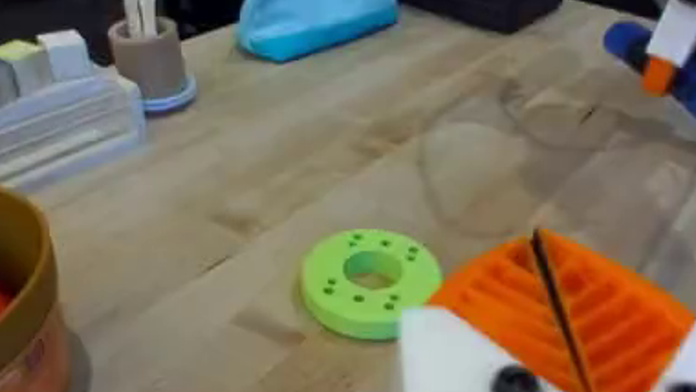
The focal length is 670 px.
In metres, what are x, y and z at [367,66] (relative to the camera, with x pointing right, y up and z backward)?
(0.021, 0.138, -0.724)

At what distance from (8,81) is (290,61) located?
0.985ft

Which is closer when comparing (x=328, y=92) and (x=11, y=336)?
(x=11, y=336)

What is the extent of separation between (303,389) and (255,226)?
15.3 cm

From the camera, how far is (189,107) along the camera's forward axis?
62.8 centimetres

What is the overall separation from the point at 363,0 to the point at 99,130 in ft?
1.186

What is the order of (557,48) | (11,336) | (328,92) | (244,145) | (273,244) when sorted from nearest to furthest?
(11,336) → (273,244) → (244,145) → (328,92) → (557,48)

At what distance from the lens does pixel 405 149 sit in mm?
580

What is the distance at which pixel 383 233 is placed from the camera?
0.444 m

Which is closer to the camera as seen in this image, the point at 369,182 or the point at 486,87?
the point at 369,182

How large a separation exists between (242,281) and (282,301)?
3.2 cm

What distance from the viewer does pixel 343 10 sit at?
0.756 meters

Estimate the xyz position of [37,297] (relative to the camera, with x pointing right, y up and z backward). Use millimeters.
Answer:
(-129, -43, -280)

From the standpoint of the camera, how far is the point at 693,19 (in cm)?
51.9

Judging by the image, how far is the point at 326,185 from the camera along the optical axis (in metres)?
0.527

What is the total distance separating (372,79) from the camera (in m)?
0.697

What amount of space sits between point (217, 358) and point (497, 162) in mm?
305

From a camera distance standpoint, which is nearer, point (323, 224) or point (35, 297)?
point (35, 297)

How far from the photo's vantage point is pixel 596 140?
60.8 centimetres

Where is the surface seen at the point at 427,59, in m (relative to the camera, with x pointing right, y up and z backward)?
(0.089, 0.152, -0.751)

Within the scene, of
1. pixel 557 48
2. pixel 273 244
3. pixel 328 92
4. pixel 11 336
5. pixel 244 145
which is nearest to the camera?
pixel 11 336

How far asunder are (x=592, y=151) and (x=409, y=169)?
0.566 ft

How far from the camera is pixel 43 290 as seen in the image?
28.5cm
